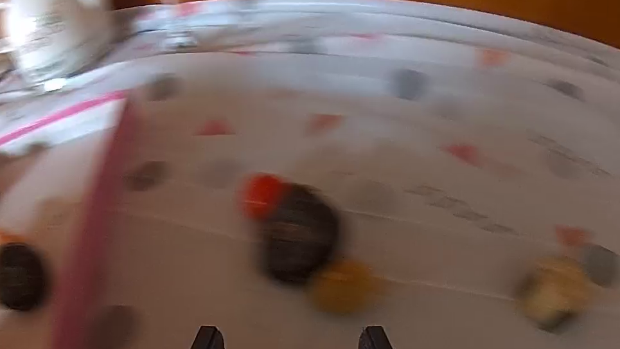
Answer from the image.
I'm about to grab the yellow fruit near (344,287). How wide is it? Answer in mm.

29 millimeters

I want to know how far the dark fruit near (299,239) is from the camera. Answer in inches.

7.5 inches

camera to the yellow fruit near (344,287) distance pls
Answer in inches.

7.0 inches

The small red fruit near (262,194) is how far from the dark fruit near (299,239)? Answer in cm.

4.3 centimeters

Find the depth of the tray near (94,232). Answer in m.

0.218 meters

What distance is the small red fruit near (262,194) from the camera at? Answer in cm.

22.0 centimeters

